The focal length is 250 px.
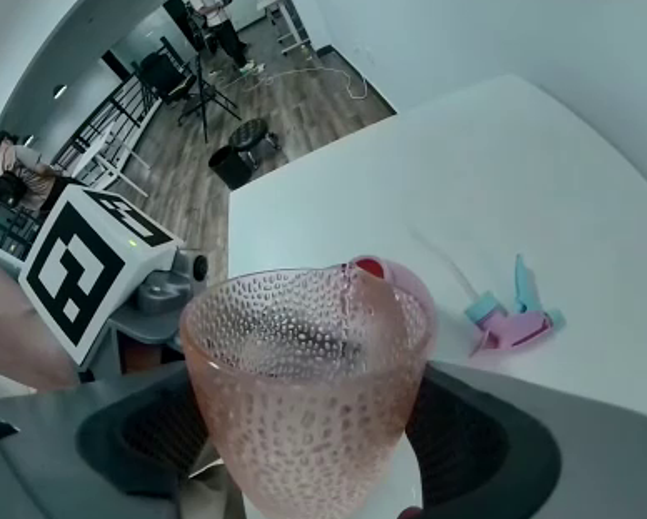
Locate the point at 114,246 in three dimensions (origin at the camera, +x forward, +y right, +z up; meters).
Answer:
(0.092, -0.093, 0.004)

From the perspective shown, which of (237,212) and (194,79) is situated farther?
(194,79)

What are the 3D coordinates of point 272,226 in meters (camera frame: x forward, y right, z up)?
(0.386, -0.079, 0.052)

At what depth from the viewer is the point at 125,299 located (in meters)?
0.097

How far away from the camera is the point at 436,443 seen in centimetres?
6.9

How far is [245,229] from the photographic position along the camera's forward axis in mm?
404

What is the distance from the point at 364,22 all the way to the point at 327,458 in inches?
68.71

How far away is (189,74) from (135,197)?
1.936m

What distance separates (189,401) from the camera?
0.070 metres

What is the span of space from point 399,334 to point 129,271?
0.114m

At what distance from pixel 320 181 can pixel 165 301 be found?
0.326 metres

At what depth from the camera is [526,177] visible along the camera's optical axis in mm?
266

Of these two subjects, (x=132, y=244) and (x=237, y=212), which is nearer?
(x=132, y=244)

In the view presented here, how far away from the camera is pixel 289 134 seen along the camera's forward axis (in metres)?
1.903

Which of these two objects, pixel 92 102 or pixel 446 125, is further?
pixel 92 102

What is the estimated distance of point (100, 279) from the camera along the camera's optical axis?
90 mm

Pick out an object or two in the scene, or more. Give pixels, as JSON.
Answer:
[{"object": "dimpled cup", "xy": [300, 376]}]

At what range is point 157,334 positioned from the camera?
97mm
